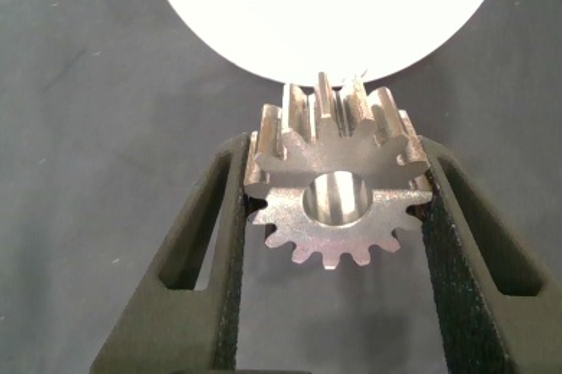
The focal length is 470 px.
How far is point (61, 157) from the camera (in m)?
0.202
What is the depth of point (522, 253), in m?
0.084
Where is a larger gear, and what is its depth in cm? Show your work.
Position in the image: (337, 164)
Edges: (246, 181), (426, 158)
Size in pixels = √((426 - 246)² + (181 - 158)²) = 181 px
Actual size ≈ 3.9 cm
Depth = focal length × actual size / size in pixels = 470 × 3.9 / 181 = 10.1 cm
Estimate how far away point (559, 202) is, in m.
0.240
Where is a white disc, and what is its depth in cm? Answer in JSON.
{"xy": [299, 20], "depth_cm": 18.2}
